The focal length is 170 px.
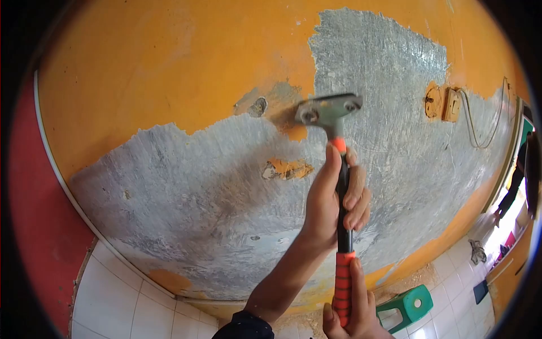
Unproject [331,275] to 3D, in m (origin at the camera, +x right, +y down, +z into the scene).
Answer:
(0.242, 0.429, 0.623)

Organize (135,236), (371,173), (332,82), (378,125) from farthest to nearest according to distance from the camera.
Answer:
(135,236), (371,173), (378,125), (332,82)

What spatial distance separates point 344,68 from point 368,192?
6.73 inches

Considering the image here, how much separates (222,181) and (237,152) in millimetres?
62

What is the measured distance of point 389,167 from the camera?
1.010 ft

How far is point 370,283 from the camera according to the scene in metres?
0.85

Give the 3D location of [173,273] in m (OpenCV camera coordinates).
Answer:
(-0.390, 0.380, 0.508)

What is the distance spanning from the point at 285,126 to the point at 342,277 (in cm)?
21.5

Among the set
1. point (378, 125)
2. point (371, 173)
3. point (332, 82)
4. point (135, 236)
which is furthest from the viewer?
point (135, 236)

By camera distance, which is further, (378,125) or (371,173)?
(371,173)

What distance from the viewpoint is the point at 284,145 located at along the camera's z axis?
10.30 inches

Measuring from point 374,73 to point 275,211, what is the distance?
0.31m

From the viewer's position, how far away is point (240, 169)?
0.909 ft

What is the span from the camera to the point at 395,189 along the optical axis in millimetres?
351

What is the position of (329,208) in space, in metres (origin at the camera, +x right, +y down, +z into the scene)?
(0.059, 0.035, 0.176)

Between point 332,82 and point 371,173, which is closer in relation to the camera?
point 332,82

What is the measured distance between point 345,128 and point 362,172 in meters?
0.10

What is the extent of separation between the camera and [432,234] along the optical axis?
617 millimetres

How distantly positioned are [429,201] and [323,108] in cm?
55.1

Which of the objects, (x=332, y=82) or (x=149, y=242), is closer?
(x=332, y=82)

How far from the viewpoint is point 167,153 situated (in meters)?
0.24

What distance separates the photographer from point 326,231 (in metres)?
0.18

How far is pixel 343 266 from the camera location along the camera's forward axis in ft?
0.56
